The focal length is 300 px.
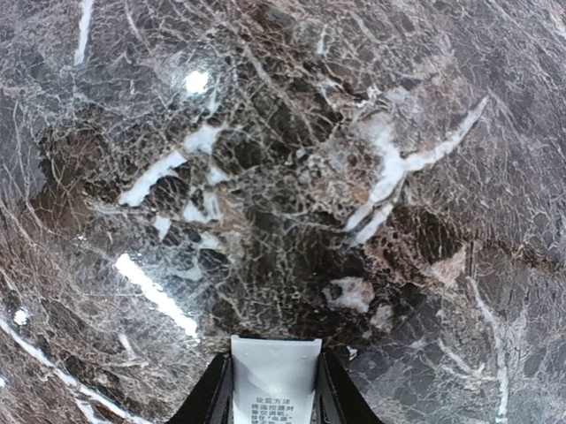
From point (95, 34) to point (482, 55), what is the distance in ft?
0.46

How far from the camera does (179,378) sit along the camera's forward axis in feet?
0.32

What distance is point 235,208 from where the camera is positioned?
0.292ft

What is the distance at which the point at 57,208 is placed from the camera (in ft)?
0.29

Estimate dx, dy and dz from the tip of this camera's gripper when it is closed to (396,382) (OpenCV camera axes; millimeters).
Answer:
(46, 12, 3)

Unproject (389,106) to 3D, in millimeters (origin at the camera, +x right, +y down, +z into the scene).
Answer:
(35, -33, 85)

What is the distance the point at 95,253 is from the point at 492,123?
0.477ft

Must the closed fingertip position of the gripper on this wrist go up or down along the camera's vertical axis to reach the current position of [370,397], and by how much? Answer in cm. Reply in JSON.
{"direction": "down", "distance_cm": 1.9}

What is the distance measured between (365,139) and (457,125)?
34mm

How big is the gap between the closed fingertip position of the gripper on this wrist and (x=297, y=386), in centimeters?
1.0

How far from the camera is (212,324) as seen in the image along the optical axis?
94 mm

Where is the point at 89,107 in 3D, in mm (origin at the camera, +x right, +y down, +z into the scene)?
(-63, -36, 86)

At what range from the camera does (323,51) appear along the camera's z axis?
0.08 meters

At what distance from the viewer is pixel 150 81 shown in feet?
0.28

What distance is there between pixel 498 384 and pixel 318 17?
6.61 inches

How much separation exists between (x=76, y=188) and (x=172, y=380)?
7.7 centimetres

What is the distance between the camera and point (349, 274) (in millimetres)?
91

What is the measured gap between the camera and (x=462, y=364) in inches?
3.77

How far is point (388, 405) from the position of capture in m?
0.10

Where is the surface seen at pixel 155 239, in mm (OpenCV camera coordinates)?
(-38, 9, 91)

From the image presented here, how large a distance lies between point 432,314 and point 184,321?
0.09 metres

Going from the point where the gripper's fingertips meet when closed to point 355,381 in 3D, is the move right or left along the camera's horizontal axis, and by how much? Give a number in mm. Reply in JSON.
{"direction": "right", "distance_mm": 29}
